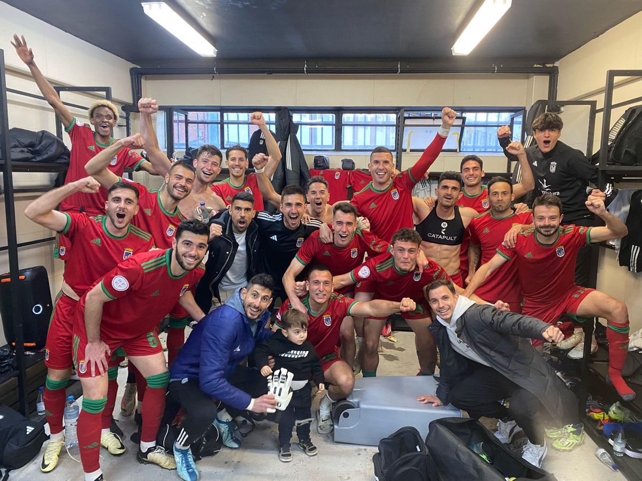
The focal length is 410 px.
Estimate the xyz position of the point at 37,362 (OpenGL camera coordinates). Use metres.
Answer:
(-2.11, -0.91, -3.04)

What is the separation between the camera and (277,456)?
2.48 metres

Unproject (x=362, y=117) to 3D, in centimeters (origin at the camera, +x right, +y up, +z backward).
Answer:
(64, 188, -627)

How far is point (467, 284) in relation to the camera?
10.9 feet

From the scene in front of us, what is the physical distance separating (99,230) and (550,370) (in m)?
2.75

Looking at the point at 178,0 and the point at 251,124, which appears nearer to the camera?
the point at 178,0

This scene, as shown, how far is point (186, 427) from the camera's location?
230cm

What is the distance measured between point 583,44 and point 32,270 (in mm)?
6161

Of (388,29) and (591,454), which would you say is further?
(388,29)

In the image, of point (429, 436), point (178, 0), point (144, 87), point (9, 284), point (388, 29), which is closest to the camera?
point (429, 436)

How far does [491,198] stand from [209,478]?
106 inches

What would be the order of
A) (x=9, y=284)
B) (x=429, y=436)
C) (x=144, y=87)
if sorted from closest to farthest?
(x=429, y=436), (x=9, y=284), (x=144, y=87)

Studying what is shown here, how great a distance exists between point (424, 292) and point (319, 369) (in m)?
1.01

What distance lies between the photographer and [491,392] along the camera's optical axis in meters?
2.45

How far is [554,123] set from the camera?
3381 millimetres

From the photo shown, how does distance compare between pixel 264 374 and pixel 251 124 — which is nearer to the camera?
pixel 264 374

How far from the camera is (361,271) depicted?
291 cm

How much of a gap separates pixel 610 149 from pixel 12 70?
510cm

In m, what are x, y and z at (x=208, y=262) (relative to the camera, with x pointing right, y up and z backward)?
(-0.80, -0.16, -2.93)

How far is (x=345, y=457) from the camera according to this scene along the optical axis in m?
2.47

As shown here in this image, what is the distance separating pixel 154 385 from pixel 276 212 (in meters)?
1.66

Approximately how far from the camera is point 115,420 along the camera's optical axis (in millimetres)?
2762

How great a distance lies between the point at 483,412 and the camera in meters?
2.48
